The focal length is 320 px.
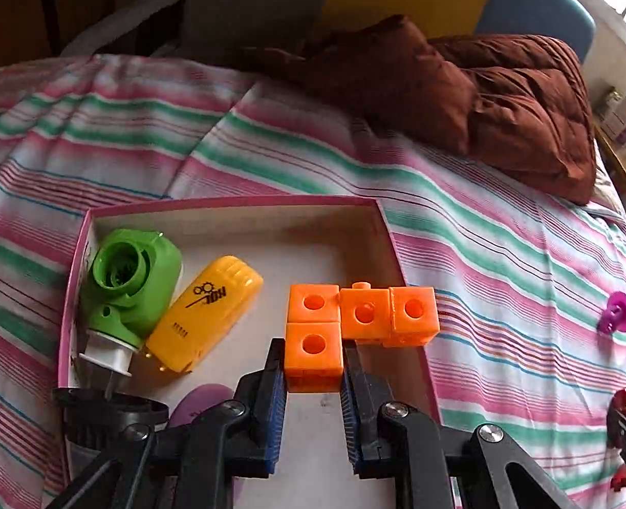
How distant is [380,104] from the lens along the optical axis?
27.4cm

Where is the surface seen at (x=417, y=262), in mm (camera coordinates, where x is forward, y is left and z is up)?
(217, -75, -6)

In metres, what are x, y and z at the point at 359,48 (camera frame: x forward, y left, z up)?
(0.237, -0.042, 0.185)

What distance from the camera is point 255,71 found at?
303 mm

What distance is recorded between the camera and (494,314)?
0.217m

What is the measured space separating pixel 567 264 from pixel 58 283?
48.6cm

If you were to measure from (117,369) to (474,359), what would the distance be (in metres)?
0.213

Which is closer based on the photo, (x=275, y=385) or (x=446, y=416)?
(x=275, y=385)

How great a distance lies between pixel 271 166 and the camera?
0.238 m

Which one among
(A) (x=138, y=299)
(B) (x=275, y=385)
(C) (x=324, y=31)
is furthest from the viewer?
(C) (x=324, y=31)

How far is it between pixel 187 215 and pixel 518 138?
1.100ft

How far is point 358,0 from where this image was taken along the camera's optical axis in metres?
0.572

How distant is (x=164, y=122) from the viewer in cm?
24.0

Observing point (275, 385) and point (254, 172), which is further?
point (254, 172)

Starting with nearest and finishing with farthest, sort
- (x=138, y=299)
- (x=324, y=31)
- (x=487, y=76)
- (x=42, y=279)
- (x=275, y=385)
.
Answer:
(x=275, y=385)
(x=138, y=299)
(x=42, y=279)
(x=487, y=76)
(x=324, y=31)

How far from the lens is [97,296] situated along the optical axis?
127 mm

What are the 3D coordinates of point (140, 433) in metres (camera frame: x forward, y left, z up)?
(0.062, 0.045, -0.046)

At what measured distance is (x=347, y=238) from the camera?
208 millimetres

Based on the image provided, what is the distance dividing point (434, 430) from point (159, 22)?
101.4cm

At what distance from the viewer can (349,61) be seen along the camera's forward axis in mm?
248

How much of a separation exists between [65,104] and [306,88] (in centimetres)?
27.2

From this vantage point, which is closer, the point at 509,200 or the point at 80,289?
the point at 80,289

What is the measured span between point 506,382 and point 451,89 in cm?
26.4
